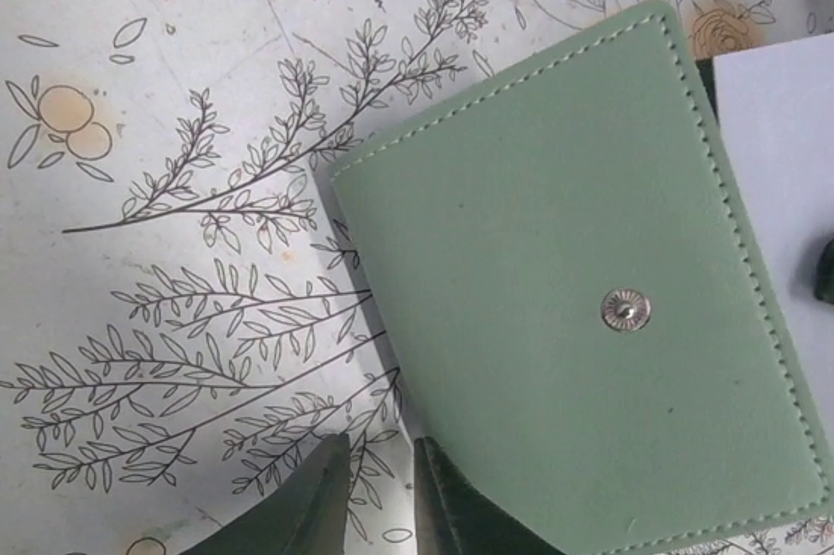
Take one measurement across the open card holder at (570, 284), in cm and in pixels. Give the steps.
Physical size: about 7.5 cm
Edges: (404, 378), (759, 249)
Apparent size = sqrt((759 - 404)^2 + (378 - 249)^2) = 378 px
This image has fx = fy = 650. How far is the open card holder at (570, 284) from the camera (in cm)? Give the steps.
Distance = focal length * physical size / apparent size = 650 * 7.5 / 378 = 12.9 cm
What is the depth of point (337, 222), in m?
0.154
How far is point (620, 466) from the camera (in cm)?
12.9
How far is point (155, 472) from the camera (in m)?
0.137
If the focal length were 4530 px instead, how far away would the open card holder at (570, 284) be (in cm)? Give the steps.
Distance = focal length * physical size / apparent size = 4530 * 7.5 / 378 = 89.9 cm
